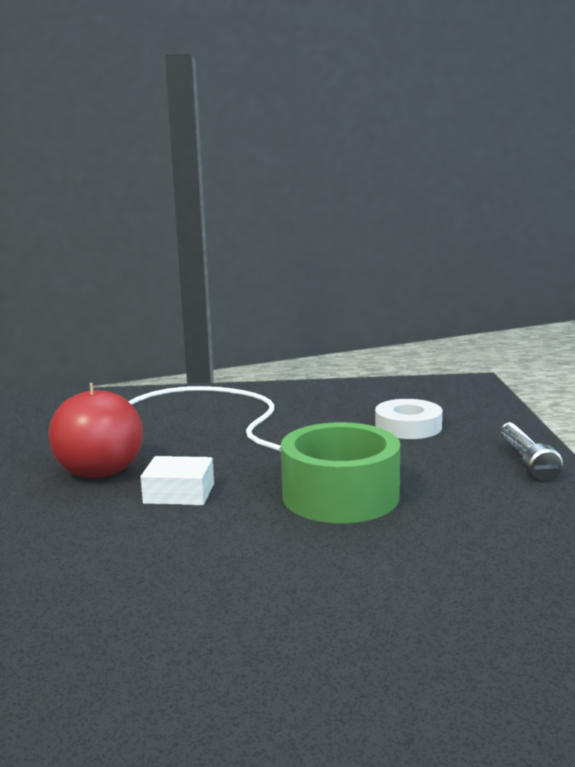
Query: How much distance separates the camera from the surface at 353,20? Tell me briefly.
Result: 343.0 centimetres, roughly.
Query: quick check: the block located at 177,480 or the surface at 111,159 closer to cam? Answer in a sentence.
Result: The block located at 177,480 is nearer the lens.
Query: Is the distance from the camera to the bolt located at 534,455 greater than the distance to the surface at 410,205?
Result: No.
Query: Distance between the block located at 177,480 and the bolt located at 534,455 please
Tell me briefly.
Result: approx 30.2 centimetres
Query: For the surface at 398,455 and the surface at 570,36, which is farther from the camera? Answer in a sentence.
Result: The farther one is the surface at 570,36.
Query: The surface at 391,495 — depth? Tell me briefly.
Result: Somewhere near 64.5 centimetres.
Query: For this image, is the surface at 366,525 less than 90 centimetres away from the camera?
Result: Yes.
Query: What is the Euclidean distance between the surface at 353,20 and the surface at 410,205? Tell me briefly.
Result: Just about 84.6 centimetres.
